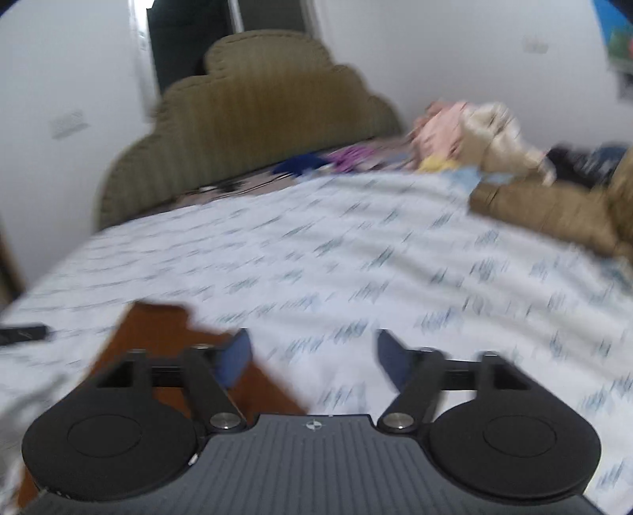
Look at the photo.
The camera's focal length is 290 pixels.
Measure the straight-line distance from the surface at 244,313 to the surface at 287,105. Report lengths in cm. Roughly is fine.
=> About 144 centimetres.
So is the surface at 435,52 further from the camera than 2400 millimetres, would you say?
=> No
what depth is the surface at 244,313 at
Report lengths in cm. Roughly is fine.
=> Estimated at 32 centimetres.
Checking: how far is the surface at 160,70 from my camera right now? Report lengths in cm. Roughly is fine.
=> Somewhere near 106 centimetres.
